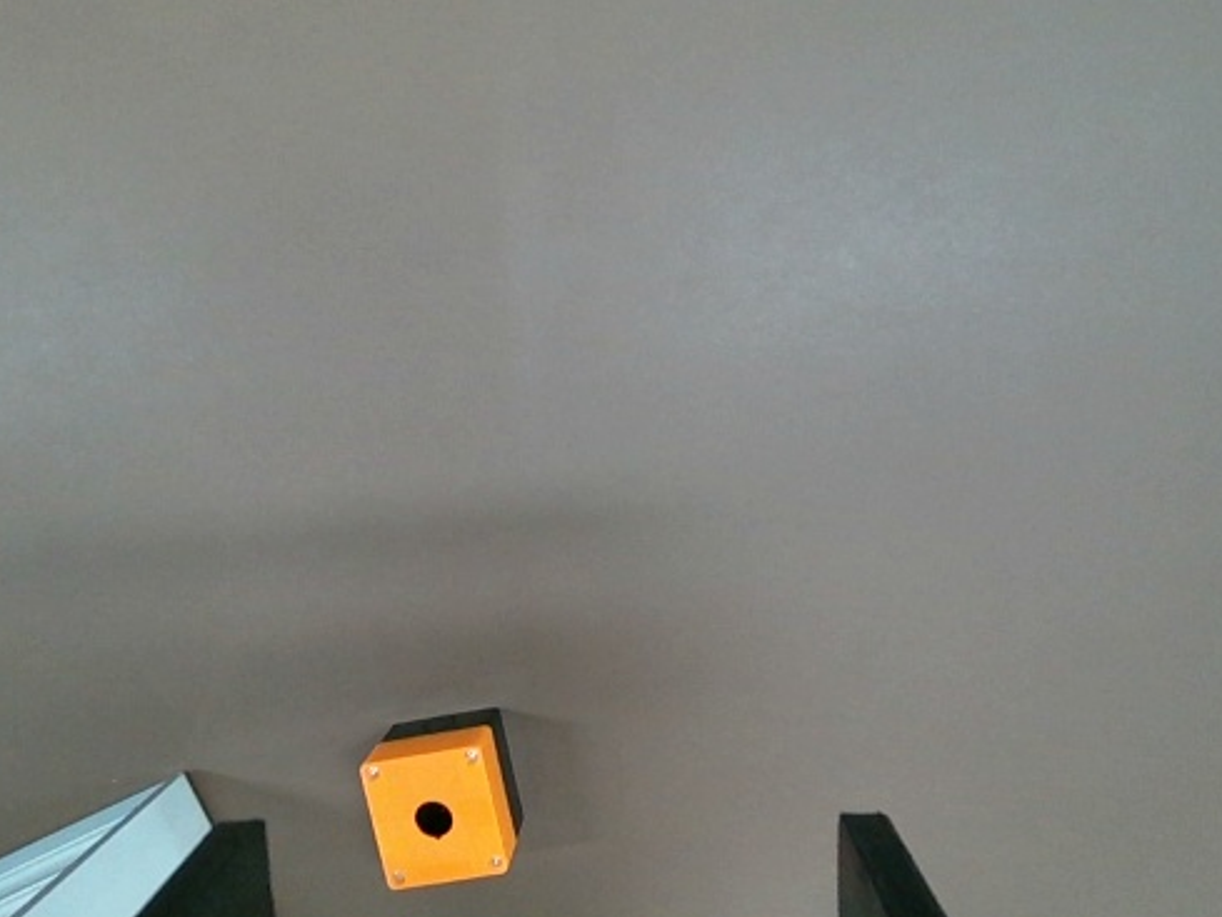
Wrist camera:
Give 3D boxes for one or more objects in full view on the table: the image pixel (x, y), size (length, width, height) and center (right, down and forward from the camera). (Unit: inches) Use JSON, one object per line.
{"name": "orange and black cube", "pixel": [443, 803], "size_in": [3.4, 3.2, 2.4], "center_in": [-3.7, 7.8, 22.7]}

